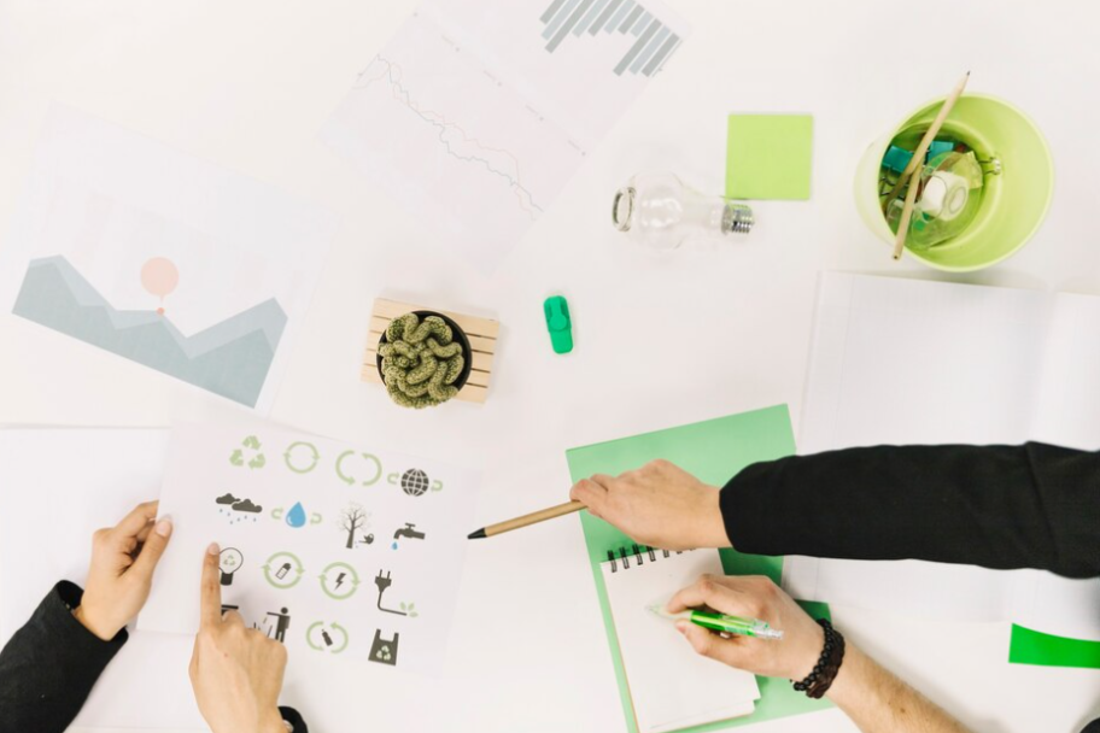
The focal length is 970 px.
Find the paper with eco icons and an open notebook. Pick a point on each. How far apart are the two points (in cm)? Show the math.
Paper with eco icons: pixel (315, 541), depth ≈ 87.4 cm
Open notebook: pixel (665, 649), depth ≈ 86.1 cm
Gap across the image ≈ 32.4 cm
Depth gap = 87.4 − 86.1 = 1.3 cm
Distance = √(gap across the image² + depth gap²) = √(32.4² + 1.3²) = 32.4 cm
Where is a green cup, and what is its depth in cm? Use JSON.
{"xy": [1001, 191], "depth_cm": 80.6}
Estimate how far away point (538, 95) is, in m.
0.864
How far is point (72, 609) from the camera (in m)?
0.874
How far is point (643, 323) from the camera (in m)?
0.867
